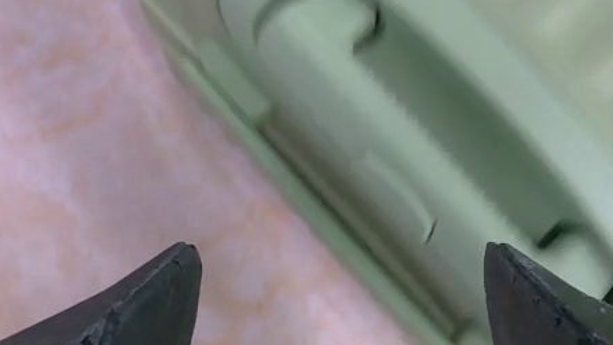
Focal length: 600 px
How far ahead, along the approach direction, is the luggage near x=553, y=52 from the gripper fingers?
3.8 inches

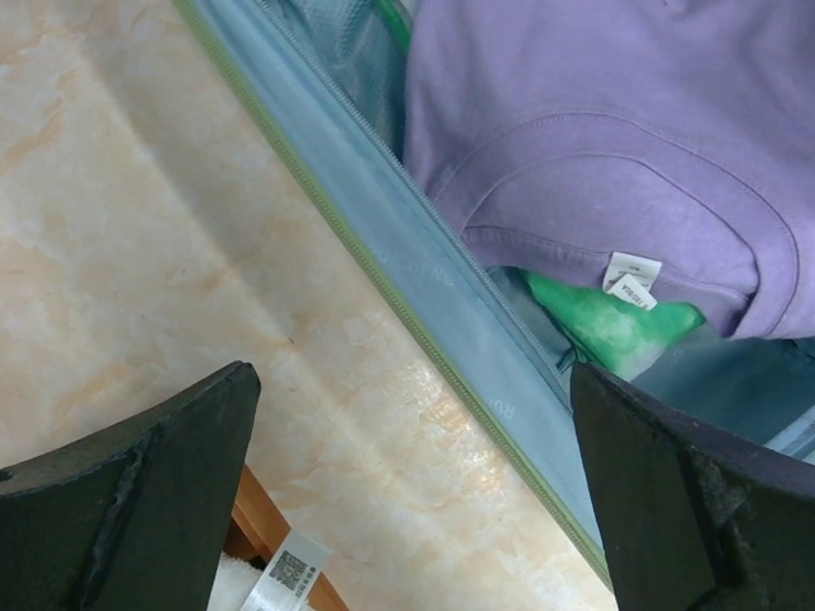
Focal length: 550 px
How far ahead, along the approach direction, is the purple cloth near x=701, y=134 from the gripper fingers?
6.3 inches

